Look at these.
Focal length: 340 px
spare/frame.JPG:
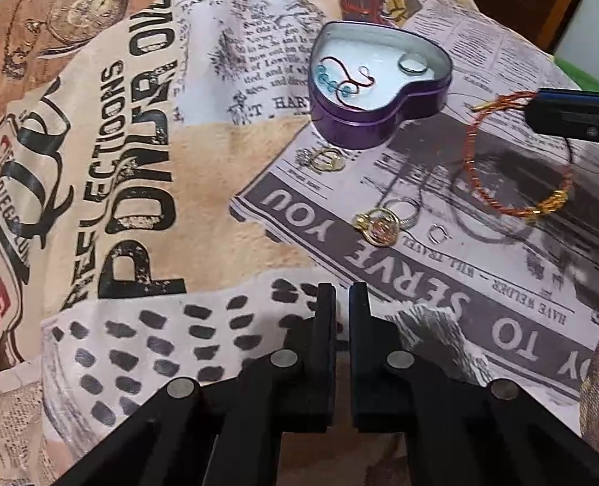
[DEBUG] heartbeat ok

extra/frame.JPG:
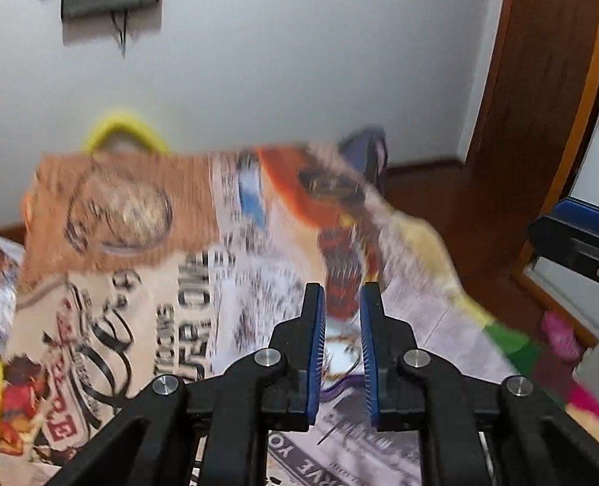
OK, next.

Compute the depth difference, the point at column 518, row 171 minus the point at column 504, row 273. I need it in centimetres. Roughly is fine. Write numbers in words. Thirty-five centimetres.
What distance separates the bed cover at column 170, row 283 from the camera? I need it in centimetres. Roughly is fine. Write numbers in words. Forty-one centimetres.
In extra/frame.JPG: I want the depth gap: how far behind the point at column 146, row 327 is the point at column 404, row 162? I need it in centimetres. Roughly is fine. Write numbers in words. One hundred fifty-nine centimetres.
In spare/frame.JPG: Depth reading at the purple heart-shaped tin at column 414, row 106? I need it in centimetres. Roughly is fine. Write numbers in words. Nineteen centimetres.
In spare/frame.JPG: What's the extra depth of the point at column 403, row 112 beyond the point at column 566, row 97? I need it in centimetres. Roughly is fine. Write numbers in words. Nine centimetres.
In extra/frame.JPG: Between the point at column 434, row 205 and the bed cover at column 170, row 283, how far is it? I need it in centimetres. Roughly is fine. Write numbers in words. One hundred sixty-four centimetres.
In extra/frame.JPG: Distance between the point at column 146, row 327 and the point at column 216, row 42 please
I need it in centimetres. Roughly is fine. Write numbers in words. One hundred nineteen centimetres.
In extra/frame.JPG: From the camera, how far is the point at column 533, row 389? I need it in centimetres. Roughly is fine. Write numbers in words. Six centimetres.
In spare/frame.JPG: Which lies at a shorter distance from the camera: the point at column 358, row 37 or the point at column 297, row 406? The point at column 297, row 406.
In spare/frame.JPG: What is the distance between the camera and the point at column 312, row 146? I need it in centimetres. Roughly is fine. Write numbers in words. Twenty-one centimetres.
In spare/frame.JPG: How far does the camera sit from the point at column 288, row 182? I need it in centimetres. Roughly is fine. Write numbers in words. Nineteen centimetres.
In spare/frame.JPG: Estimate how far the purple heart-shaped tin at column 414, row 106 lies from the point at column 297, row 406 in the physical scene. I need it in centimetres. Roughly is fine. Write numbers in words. Nineteen centimetres.
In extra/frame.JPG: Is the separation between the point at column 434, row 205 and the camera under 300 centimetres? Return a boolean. True
